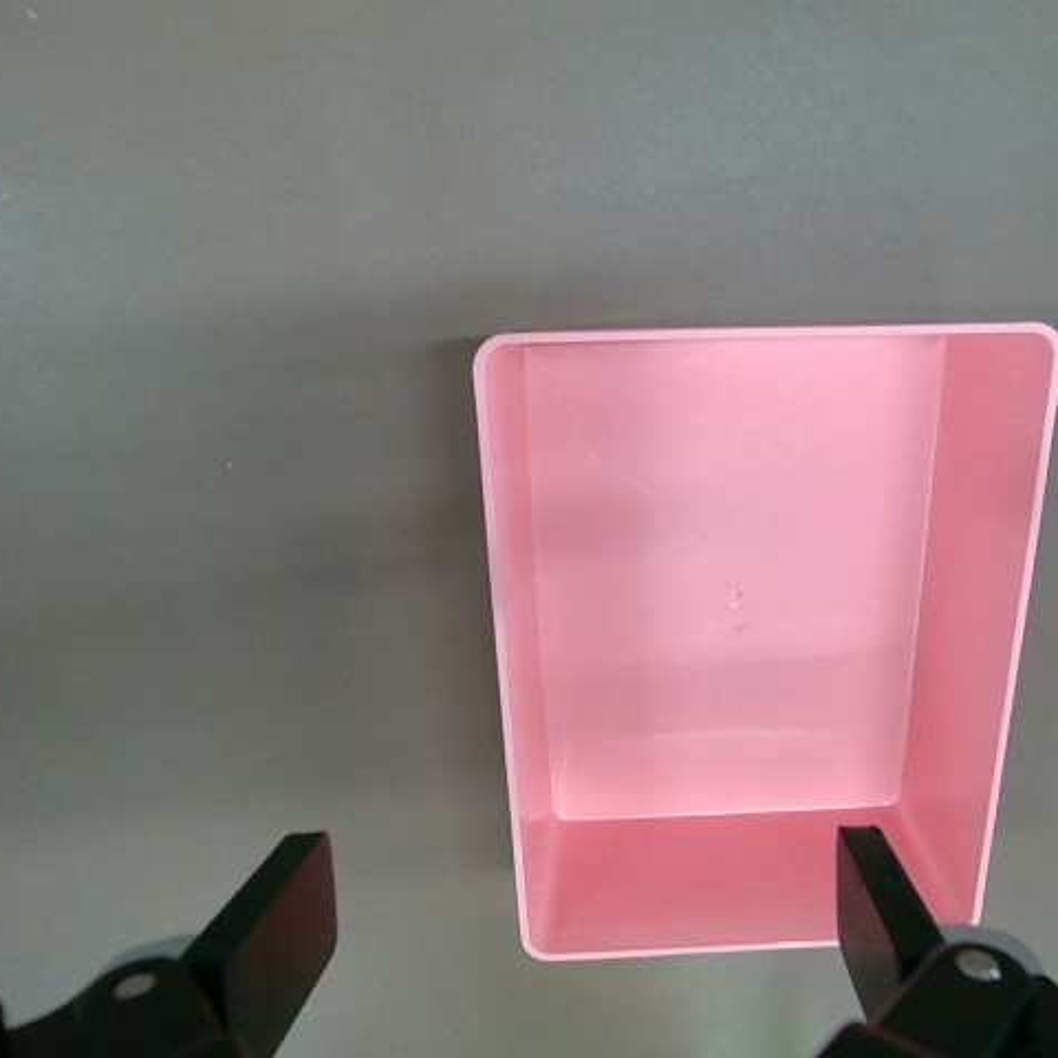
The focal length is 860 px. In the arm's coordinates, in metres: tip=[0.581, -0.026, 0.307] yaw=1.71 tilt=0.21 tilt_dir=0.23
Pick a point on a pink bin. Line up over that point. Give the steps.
Pink bin: at (761, 534)
Spot straight below the gripper: (603, 459)
Offset right in the picture ≈ 0.087 m
Offset up in the picture ≈ -0.043 m
Picture right, in the arm's axes = (cos(yaw), sin(yaw)) = (cos(1.71), sin(1.71)) = (-0.139, 0.990)
Picture up, in the arm's axes = (-sin(yaw), cos(yaw)) = (-0.990, -0.139)
Move = offset right × picture right + offset up × picture up = 0.087 × (-0.139, 0.990) + (-0.043) × (-0.990, -0.139) = (0.030, 0.092) m
Target = tip + move = (0.581, -0.026) + (0.030, 0.092) = (0.611, 0.066) m
Length of the move = √(0.030² + 0.092²) = 0.097 m
Lined up before the move (within 0.02 m)? 0.097 ≥ 0.02, so no
